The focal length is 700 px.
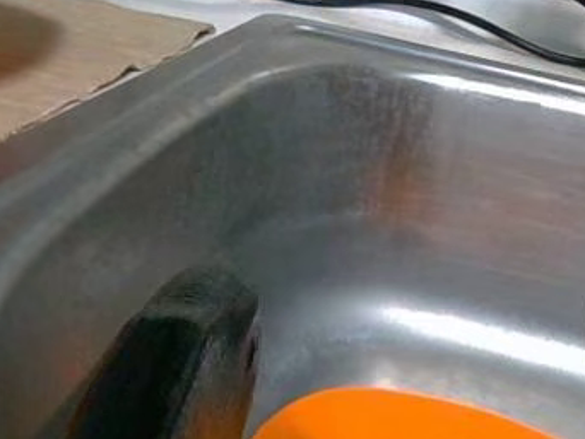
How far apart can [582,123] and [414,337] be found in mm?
163

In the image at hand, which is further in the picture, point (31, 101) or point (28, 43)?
point (28, 43)

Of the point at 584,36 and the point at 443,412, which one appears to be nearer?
the point at 443,412

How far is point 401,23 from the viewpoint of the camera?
0.470 m

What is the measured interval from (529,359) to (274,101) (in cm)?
22.7

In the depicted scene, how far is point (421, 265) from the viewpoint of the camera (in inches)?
16.77

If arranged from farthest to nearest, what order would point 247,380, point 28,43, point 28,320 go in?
point 28,43 → point 28,320 → point 247,380

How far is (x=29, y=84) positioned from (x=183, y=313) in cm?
22.3

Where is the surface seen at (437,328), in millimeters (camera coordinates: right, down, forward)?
(91, 69, 427)

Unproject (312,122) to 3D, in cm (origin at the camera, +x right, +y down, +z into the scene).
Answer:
(1.1, -5.2, 37.2)

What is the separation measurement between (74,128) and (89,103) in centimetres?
2.7

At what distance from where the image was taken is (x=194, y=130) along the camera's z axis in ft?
0.936

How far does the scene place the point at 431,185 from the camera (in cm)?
40.7

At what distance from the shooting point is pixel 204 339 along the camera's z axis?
0.078m

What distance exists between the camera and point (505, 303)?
1.392 feet

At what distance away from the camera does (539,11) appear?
0.451m

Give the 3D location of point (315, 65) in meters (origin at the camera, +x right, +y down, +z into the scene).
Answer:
(0.013, -0.082, 0.371)

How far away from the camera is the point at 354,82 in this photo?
0.380 metres

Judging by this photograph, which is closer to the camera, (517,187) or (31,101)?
(31,101)

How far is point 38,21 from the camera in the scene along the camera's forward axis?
35.5 centimetres

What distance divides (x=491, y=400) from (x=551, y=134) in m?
0.160

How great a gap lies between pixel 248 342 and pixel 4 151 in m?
0.153

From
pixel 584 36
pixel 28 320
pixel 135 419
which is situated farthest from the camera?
pixel 584 36
